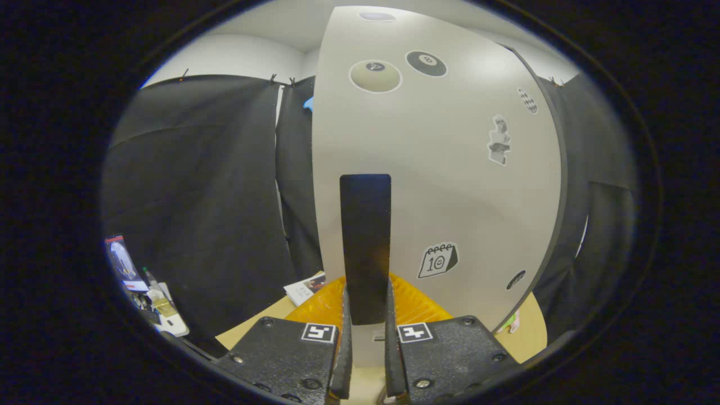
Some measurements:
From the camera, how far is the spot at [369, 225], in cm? Maybe 10.5 centimetres.
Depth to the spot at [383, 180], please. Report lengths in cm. I'd estimate 10.2 centimetres.
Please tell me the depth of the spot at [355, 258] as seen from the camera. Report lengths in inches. About 4.2 inches.
